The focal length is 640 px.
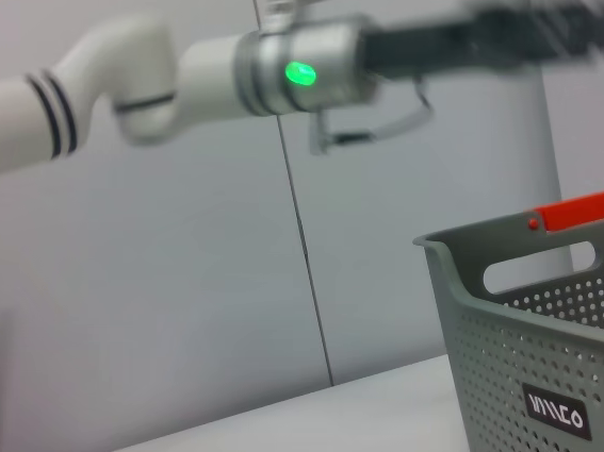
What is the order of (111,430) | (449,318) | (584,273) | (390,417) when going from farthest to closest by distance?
(111,430), (390,417), (584,273), (449,318)

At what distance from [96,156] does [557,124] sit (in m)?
0.579

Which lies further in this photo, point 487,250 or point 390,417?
point 390,417

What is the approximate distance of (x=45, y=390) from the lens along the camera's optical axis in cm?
76.1

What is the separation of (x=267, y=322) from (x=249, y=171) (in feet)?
0.638

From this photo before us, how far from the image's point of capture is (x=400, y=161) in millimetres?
854

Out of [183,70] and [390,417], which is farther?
[390,417]

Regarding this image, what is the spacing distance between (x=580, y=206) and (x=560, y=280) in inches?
2.65

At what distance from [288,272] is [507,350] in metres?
0.444

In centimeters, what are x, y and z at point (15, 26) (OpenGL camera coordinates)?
(-32.3, 22.6, -73.6)

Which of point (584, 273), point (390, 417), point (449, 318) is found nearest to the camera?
point (449, 318)

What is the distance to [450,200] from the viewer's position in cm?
87.3

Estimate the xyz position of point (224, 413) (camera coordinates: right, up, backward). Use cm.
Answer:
(-9.8, -23.6, -81.1)

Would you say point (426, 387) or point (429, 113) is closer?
point (426, 387)

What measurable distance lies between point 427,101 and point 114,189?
16.44 inches

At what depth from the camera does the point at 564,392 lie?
360 mm

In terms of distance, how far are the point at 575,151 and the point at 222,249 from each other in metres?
0.461

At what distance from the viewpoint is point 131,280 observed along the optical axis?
2.567 feet

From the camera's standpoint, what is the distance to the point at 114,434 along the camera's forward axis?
0.779 metres

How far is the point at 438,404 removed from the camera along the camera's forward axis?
27.04 inches

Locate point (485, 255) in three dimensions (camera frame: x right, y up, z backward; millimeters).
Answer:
(157, -26, -555)

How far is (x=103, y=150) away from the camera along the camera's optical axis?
2.516 feet

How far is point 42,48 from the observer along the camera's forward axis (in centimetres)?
74.4
